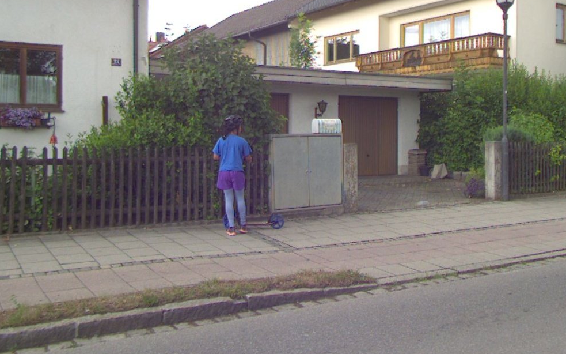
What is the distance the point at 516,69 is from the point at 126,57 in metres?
10.4

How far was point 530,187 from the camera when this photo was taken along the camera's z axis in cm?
1204

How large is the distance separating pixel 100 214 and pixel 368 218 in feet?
12.6

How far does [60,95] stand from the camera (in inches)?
430

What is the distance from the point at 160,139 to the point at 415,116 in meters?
11.8

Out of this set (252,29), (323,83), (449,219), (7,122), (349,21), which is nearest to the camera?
(449,219)

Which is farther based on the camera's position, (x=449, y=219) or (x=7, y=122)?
(x=7, y=122)

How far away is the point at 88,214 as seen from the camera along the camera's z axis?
7.39 m

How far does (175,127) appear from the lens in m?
7.88

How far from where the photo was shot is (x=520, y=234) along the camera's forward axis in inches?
311

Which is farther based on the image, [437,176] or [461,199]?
[437,176]

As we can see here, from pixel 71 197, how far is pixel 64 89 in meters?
3.82

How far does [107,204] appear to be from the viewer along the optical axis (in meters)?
7.61

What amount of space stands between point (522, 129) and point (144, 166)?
794 cm

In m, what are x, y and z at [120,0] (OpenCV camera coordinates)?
(-3.39, -3.50, 11.36)

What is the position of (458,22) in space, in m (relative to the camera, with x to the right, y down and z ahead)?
(6.65, -5.67, 21.55)

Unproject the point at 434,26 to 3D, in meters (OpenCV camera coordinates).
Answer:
(6.03, -5.76, 22.48)

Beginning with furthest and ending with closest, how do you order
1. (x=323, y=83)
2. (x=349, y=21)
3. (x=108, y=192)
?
1. (x=349, y=21)
2. (x=323, y=83)
3. (x=108, y=192)

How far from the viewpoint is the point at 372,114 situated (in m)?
17.2

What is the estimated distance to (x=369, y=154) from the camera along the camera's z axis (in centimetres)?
1728

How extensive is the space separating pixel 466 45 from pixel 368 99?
14.3ft

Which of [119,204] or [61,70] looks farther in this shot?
[61,70]

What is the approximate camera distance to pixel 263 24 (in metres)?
31.1
